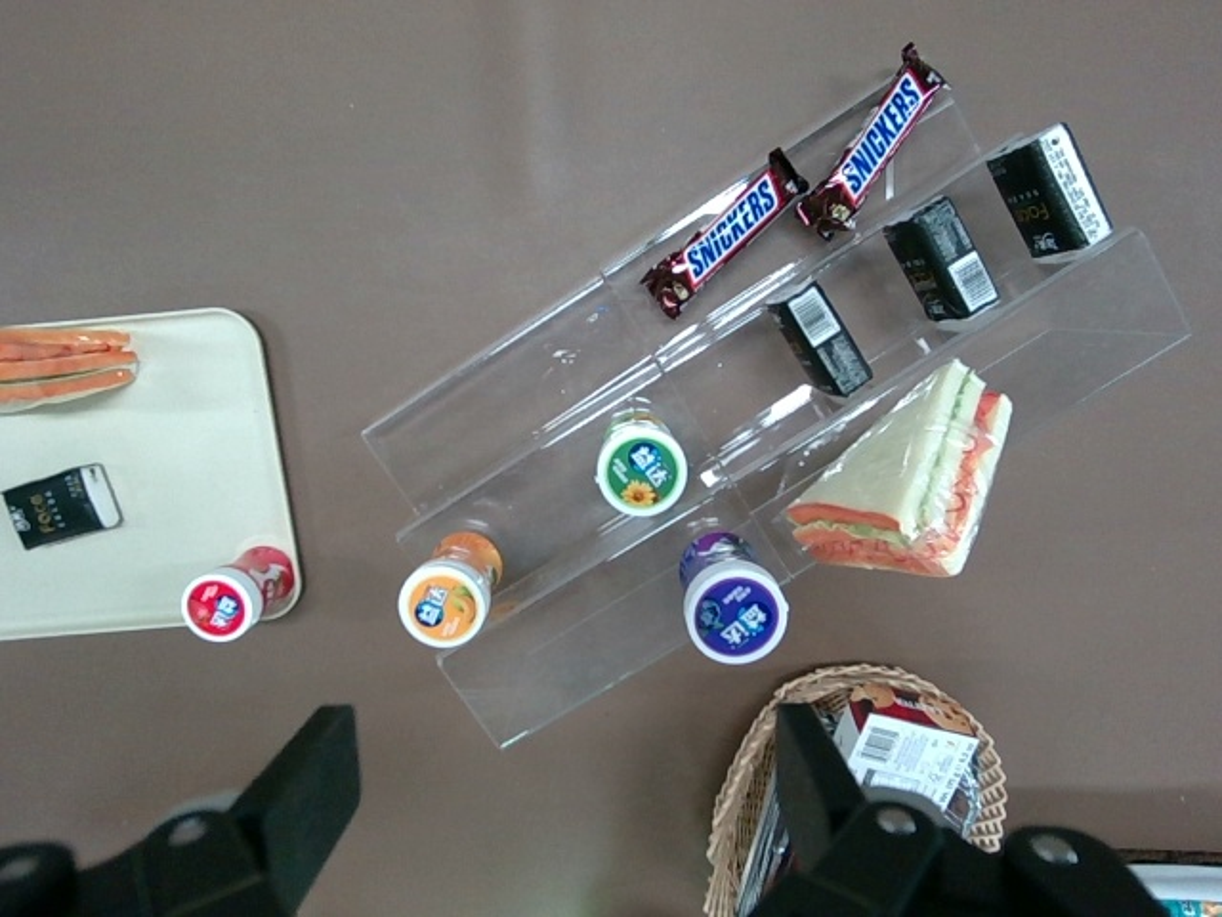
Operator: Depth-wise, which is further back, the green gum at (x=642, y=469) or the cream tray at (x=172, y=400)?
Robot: The cream tray.
